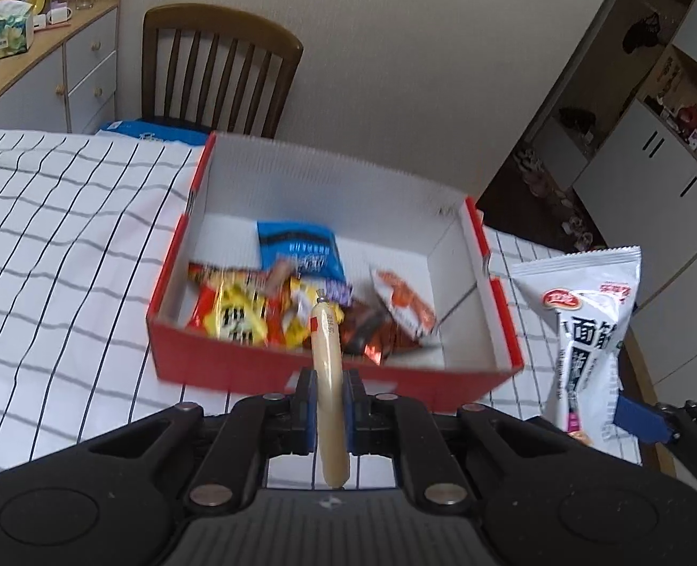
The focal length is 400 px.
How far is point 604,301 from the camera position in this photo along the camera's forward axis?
163 mm

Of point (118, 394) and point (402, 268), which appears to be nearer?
point (118, 394)

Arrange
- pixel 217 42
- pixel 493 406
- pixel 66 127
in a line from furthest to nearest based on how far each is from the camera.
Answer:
pixel 217 42, pixel 66 127, pixel 493 406

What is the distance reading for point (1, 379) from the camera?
0.234 metres

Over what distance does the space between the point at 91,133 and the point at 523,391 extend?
1099mm

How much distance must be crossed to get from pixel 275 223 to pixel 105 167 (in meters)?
0.233

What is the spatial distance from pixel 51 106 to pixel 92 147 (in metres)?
0.374

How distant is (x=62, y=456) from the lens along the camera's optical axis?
0.058 metres

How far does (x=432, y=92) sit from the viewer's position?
1.062 meters

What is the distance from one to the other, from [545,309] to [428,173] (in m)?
1.211

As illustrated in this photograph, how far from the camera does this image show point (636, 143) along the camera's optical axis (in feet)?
5.856

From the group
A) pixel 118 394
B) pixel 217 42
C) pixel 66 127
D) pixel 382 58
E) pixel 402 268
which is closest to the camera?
pixel 118 394

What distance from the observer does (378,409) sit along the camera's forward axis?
0.325 ft

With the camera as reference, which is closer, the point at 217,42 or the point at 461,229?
the point at 461,229

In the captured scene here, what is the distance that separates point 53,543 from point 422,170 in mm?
1359

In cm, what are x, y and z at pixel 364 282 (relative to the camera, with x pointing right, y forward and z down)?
(1.7, 43.5, 0.0)

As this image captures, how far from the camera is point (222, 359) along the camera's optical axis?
0.822ft

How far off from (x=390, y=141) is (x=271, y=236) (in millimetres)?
919

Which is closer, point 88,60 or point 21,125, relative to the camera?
point 21,125

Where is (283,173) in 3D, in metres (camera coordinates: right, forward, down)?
(-0.064, 0.385, -0.109)

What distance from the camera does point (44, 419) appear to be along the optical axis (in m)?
0.234

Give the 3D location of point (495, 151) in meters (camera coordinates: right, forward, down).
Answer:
(0.504, 1.241, -0.444)

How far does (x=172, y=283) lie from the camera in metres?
0.265
